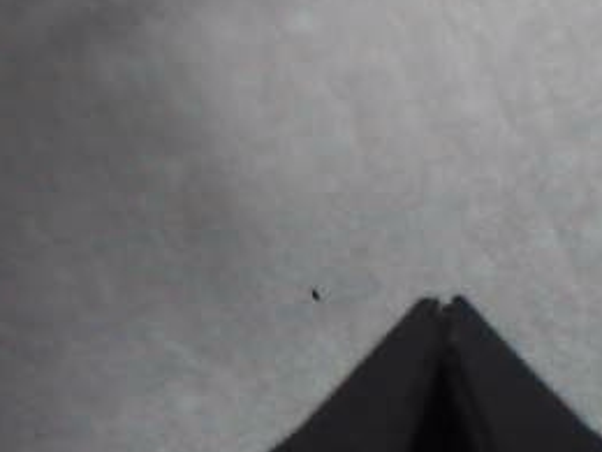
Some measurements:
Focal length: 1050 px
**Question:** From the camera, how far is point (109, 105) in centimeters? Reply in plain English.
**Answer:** 38.3cm or so.

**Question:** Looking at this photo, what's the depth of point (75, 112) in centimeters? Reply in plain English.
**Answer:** That's 38.0cm.

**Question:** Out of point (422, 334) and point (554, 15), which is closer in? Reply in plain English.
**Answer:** Point (422, 334), by the look of it.

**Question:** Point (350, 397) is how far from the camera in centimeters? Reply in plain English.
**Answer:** 10.4cm, roughly.

